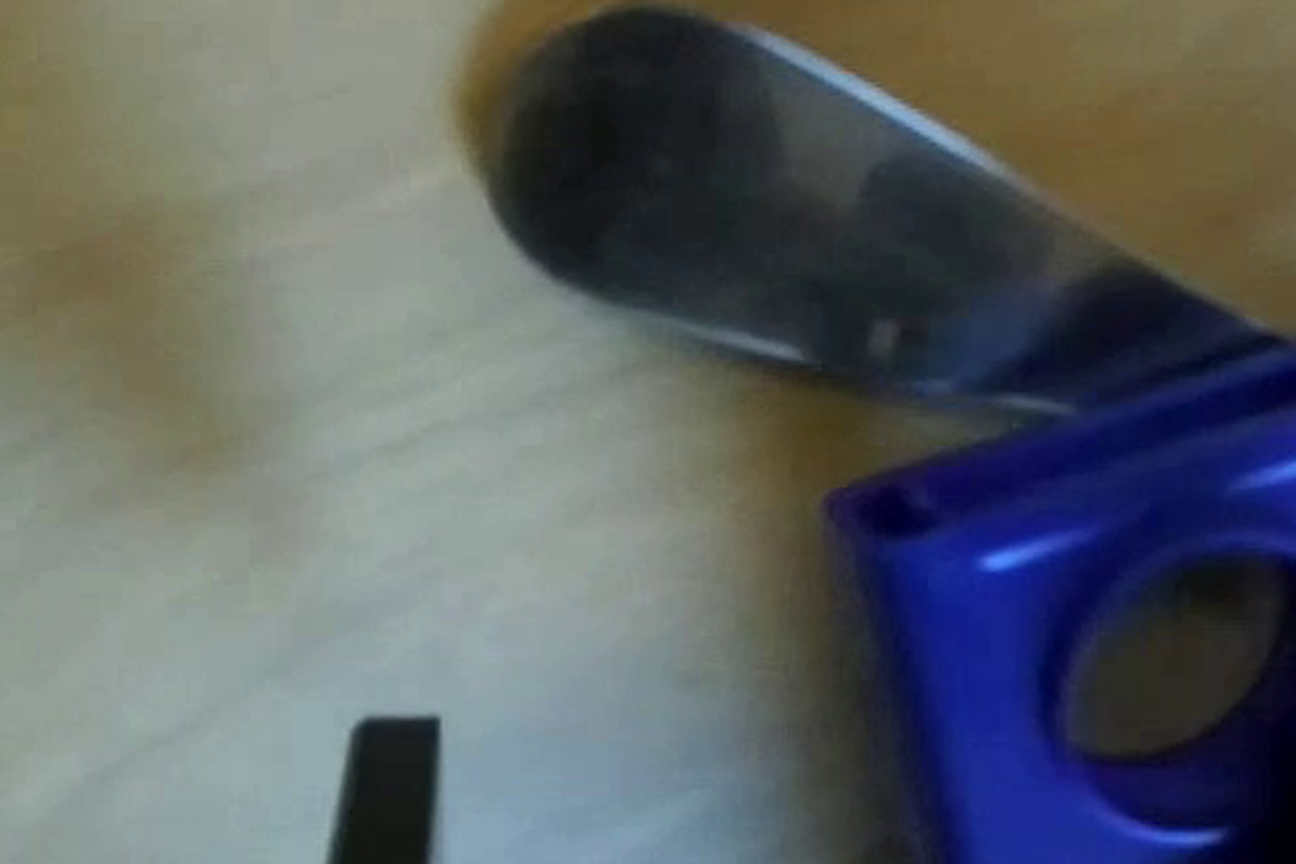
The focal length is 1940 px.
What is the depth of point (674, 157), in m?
0.16
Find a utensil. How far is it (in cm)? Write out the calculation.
Position in the image: (833, 221)
Endpoints: (820, 375), (943, 128)
Size in the image = √((943 − 820)² + (375 − 128)²) = 276 px
Physical size ≈ 2.3 cm
Distance = focal length × physical size / size in the image = 1940 × 2.3 / 276 = 16.2 cm
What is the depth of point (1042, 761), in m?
0.15
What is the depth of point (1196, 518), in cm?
15.1
